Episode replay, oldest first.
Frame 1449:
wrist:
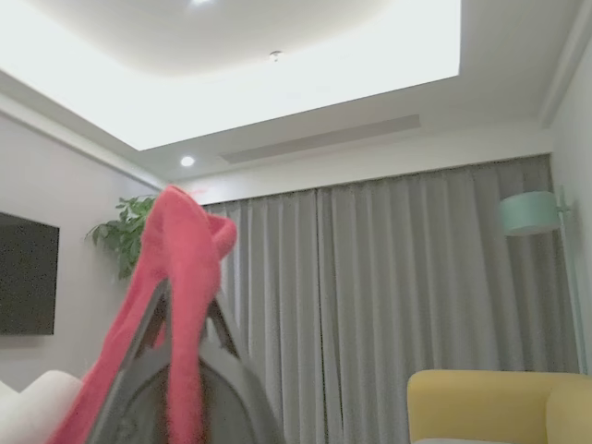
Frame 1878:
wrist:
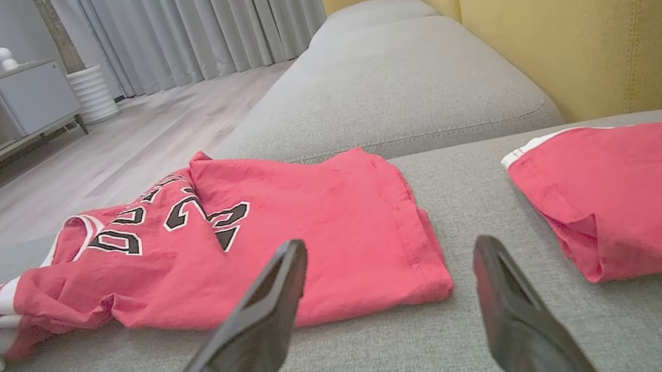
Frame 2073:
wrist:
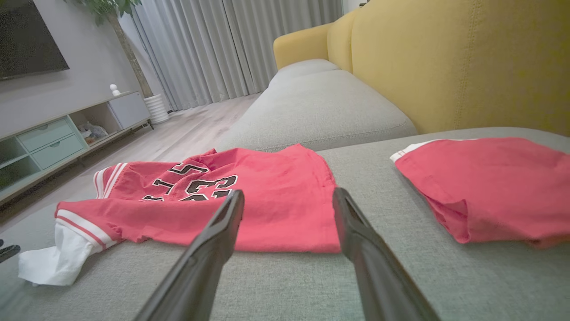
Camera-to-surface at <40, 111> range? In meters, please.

The camera is separated from the surface at <40, 111> by 1.83 metres.

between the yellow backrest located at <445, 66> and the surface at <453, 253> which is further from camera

For the yellow backrest located at <445, 66> versus the surface at <453, 253>, the deeper object is the yellow backrest located at <445, 66>.

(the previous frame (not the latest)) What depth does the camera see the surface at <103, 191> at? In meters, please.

The range from the camera to the surface at <103, 191> is 1.78 metres.

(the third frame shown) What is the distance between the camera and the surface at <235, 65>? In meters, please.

The depth of the surface at <235, 65> is 3.26 metres.

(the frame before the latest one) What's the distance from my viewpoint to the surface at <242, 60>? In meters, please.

Relative to the camera, the surface at <242, 60> sits at a depth of 3.63 metres.

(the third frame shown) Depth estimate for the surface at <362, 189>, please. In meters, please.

The depth of the surface at <362, 189> is 0.26 metres.

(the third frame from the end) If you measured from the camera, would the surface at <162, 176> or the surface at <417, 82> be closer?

Comparing how far the surface at <162, 176> and the surface at <417, 82> are from the camera, the nearer is the surface at <417, 82>.

